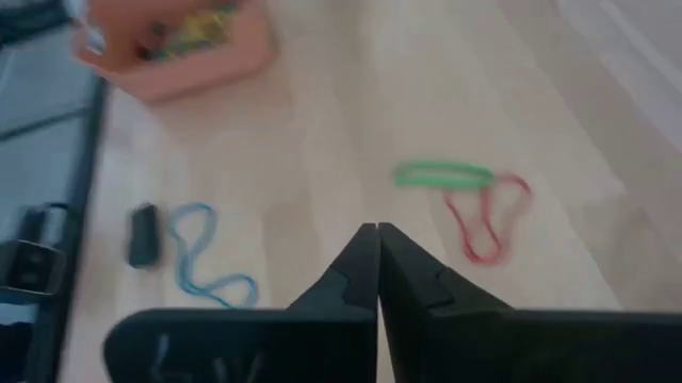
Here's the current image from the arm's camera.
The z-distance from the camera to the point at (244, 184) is 33.2 centimetres.
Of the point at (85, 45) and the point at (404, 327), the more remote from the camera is the point at (85, 45).
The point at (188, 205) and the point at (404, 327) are 30.6 centimetres apart.
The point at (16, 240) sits 29.1 centimetres from the camera.
